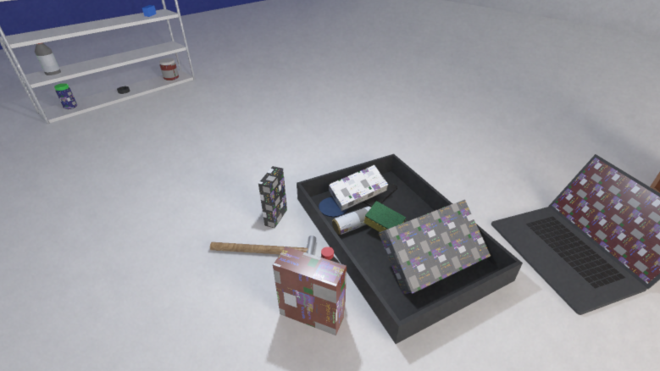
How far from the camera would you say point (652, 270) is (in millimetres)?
981

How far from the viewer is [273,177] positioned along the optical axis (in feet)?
3.661

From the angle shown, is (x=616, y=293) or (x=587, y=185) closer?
(x=616, y=293)

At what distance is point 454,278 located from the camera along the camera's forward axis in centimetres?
102.7

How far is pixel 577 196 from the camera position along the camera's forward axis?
46.37 inches

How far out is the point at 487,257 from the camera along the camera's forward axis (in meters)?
1.033

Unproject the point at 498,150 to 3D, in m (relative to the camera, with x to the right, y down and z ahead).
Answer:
(0.716, -0.150, 1.554)

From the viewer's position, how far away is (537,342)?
0.880 meters

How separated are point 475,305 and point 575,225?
488mm

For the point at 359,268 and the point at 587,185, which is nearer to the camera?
the point at 359,268

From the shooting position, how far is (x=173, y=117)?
1.801 m

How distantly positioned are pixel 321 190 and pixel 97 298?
724 mm

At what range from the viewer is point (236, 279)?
3.399 feet

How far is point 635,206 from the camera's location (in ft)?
3.420

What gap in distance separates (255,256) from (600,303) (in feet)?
3.074

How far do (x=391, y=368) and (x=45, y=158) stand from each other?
60.88 inches

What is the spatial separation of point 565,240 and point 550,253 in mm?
86

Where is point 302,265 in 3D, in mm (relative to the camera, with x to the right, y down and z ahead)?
(-61, 178, 828)

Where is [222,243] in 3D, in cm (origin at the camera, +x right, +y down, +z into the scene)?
(-32.0, 17.2, 110.8)

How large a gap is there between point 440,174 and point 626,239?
60.1 cm
